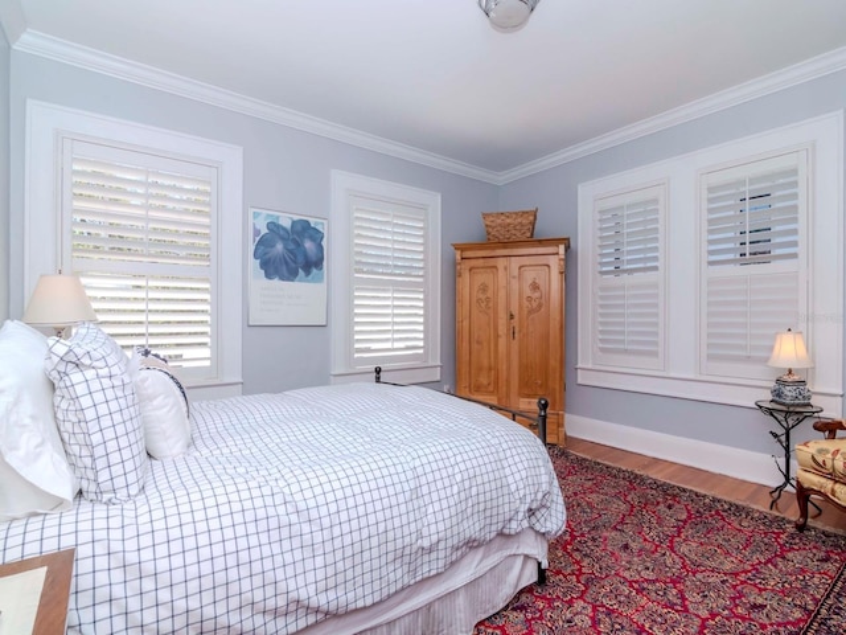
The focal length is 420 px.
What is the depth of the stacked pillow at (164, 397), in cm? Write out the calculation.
Opposite edges: (144, 348), (165, 459)
Physical size ~ 37.8 cm
Size in the image = sqrt((165 - 144)**2 + (459 - 348)**2) = 113 px
Depth = focal length * physical size / size in the image = 420 * 37.8 / 113 = 140.5 cm
